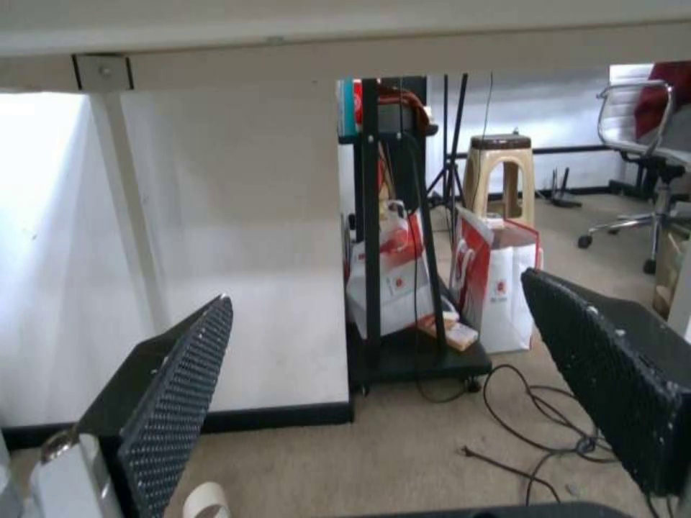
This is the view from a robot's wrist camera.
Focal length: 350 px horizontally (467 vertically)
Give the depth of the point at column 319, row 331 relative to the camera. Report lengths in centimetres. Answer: 88.9
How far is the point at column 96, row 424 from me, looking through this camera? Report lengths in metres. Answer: 0.067
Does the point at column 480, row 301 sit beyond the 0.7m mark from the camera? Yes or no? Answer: Yes
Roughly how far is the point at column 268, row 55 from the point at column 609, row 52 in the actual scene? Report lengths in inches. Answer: 23.3
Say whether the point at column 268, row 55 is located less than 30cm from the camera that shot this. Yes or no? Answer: No
